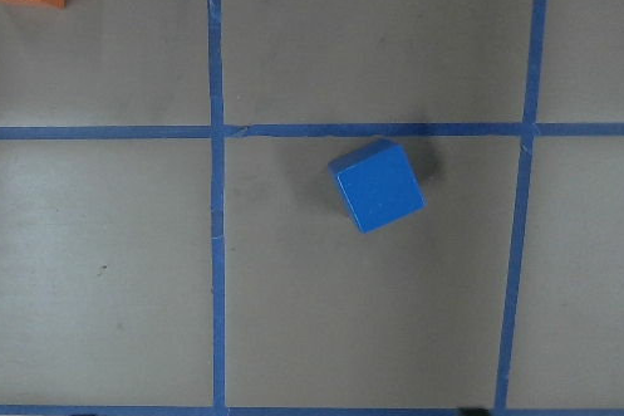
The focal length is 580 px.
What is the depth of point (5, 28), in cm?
44.2
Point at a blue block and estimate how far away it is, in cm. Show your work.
Position in the image: (376, 181)
Edge pixels: (344, 199), (410, 169)
Apparent span = √((410 - 344)² + (199 - 169)²) = 72 px
Actual span ≈ 5.0 cm
Distance from the camera = focal length × actual span / apparent span = 580 × 5.0 / 72 = 40.3 cm
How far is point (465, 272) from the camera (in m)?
0.47
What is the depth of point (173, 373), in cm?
49.9
